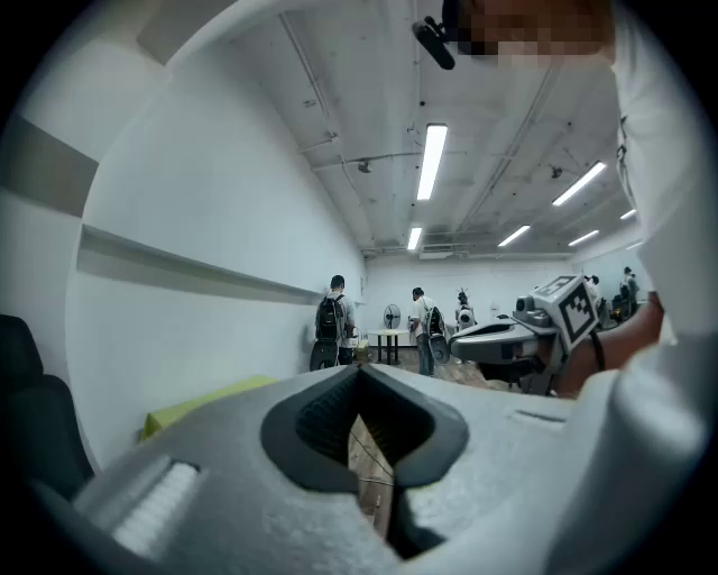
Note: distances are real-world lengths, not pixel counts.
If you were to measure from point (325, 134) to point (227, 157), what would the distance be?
1.202 m

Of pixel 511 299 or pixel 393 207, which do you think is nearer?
pixel 393 207

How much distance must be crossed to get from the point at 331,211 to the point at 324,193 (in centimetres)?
32.8

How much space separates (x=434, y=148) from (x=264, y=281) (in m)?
2.030

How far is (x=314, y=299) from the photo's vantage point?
223.8 centimetres

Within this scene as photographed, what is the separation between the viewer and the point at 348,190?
8.201ft

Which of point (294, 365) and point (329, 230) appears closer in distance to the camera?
point (294, 365)

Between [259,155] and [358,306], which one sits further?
[358,306]

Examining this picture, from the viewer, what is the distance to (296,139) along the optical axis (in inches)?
58.31

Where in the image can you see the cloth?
(171, 413)

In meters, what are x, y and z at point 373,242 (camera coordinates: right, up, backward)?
(0.348, 1.114, -4.329)

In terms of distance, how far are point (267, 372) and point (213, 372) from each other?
1.736 feet

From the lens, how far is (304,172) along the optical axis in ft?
5.707

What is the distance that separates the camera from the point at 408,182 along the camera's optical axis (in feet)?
8.494

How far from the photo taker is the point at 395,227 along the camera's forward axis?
13.394 ft

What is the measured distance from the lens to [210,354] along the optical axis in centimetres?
78.8

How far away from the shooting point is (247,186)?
94.4cm

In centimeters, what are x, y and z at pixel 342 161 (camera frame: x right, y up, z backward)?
(-20.4, 149.5, -178.1)
